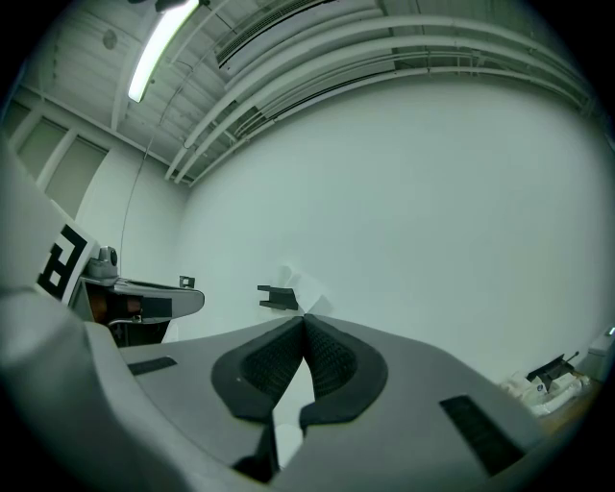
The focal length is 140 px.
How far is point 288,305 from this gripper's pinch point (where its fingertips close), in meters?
0.512

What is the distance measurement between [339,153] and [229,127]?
4.577 ft

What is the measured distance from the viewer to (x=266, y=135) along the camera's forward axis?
1.214 meters

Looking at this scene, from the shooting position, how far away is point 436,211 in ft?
1.386

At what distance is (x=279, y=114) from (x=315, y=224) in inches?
48.77

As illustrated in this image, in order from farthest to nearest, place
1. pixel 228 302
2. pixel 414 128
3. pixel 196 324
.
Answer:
1. pixel 196 324
2. pixel 228 302
3. pixel 414 128

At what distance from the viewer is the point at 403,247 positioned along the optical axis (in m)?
0.460

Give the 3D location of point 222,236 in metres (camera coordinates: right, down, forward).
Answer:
(-0.638, -0.057, 1.042)

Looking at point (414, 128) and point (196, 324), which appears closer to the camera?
point (414, 128)

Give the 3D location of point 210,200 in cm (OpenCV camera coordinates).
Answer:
(-101.5, -47.5, 138.3)

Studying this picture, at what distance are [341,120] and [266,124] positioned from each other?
0.794 metres

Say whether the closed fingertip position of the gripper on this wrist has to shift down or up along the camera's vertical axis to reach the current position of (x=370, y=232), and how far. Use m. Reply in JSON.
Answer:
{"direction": "up", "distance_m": 0.100}

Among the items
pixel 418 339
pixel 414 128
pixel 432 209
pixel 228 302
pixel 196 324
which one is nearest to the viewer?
pixel 418 339

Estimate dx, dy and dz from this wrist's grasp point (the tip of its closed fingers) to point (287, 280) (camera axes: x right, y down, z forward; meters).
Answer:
(-0.068, 0.104, 0.518)

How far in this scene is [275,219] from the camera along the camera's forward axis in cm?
80.2

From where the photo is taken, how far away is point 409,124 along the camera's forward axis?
0.547 meters

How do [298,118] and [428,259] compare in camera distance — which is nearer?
[428,259]

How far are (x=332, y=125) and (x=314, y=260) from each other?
0.910 m

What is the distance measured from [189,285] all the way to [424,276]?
5.391ft

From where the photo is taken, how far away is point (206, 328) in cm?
88.3

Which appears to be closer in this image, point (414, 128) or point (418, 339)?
point (418, 339)

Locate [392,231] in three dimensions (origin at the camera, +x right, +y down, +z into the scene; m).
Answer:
(0.326, -0.049, 0.493)

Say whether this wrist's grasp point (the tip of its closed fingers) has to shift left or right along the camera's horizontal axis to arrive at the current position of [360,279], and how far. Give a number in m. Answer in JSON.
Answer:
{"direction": "right", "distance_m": 0.212}

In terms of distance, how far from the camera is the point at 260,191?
0.951 metres

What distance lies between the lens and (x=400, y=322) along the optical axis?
40.0cm

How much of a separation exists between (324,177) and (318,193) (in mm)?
101

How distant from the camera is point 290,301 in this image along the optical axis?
575mm
